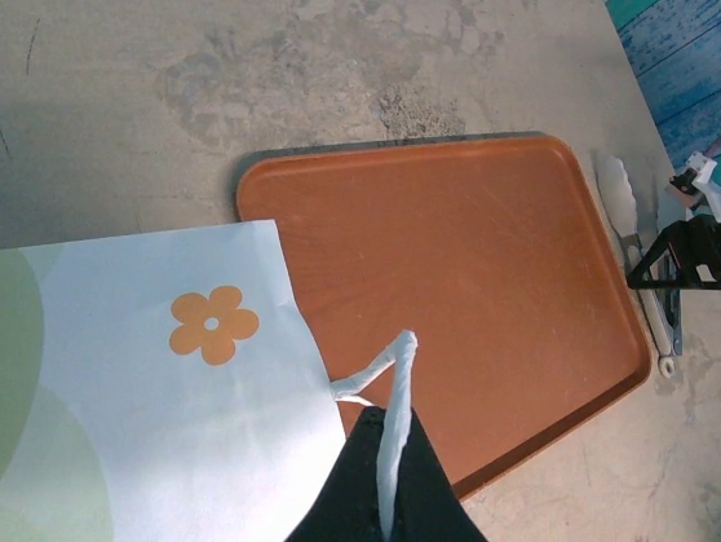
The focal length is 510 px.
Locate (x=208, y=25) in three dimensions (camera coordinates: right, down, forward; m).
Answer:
(-0.113, -0.183, 0.375)

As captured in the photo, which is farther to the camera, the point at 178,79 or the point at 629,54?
the point at 629,54

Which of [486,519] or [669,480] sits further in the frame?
[669,480]

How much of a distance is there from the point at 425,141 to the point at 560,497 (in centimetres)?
32.4

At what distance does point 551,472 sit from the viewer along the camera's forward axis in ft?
1.37

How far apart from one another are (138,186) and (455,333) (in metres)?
0.25

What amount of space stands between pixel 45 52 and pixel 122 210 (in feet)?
0.36

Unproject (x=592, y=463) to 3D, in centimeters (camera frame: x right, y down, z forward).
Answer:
(20.7, 17.1, 44.2)

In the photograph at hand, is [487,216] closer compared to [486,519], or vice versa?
[486,519]

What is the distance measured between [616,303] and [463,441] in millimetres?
251

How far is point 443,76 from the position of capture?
485mm

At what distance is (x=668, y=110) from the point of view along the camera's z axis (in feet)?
2.31

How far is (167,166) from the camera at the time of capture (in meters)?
0.33

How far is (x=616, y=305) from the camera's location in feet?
1.68

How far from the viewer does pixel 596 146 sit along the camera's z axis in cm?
58.2

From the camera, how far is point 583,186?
52.6 centimetres

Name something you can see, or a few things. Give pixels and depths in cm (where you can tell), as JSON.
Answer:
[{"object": "white paper bag", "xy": [124, 374]}, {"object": "flat brown tray", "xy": [459, 271], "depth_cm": 42.2}]

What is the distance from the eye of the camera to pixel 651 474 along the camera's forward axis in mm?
475
